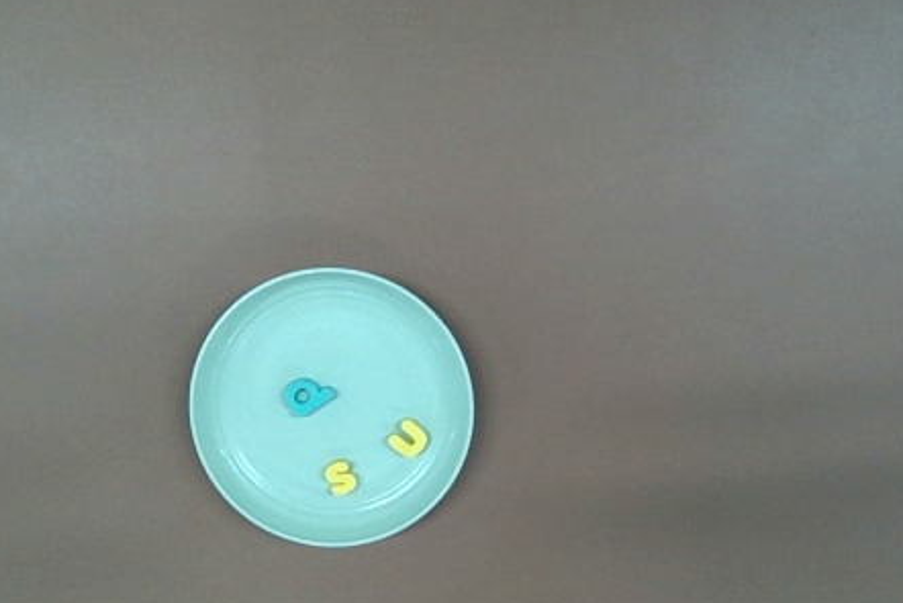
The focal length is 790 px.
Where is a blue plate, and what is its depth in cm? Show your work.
Location: (331, 399)
Edges: (191, 407), (472, 407)
Span in pixels = 472 − 191 = 281 px
True span ≈ 19.9 cm
Depth = focal length × true span / span in pixels = 790 × 19.9 / 281 = 55.9 cm
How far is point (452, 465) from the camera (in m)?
0.563
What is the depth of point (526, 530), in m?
0.591
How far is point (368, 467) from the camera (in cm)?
57.7
